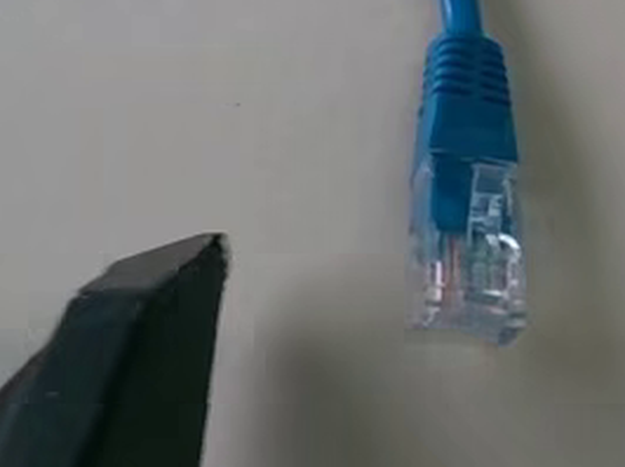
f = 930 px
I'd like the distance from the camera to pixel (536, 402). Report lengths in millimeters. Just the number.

101

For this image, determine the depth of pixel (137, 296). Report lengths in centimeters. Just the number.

7.8

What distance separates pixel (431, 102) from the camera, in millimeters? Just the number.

109

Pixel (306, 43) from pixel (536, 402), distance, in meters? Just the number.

0.058

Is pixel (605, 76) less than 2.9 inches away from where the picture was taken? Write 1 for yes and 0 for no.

0

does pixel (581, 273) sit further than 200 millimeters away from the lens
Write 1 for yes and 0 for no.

0

